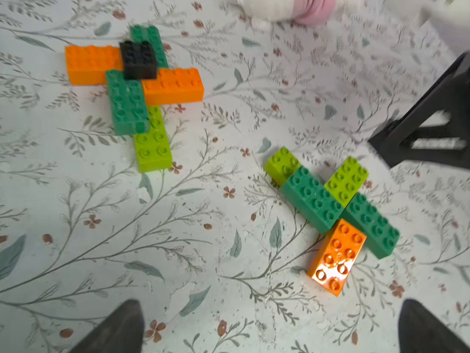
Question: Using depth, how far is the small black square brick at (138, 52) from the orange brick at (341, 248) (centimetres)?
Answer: About 27.8 centimetres, straight-line.

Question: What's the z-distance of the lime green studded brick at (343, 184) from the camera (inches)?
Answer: Roughly 12.9 inches.

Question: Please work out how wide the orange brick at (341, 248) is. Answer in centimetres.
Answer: I'd estimate 3.6 centimetres.

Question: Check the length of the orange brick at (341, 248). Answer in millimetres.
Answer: I'd put the orange brick at (341, 248) at 64 millimetres.

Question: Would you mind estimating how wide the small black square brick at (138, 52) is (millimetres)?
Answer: Somewhere near 31 millimetres.

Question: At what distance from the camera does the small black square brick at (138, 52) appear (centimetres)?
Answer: 29.1 centimetres.

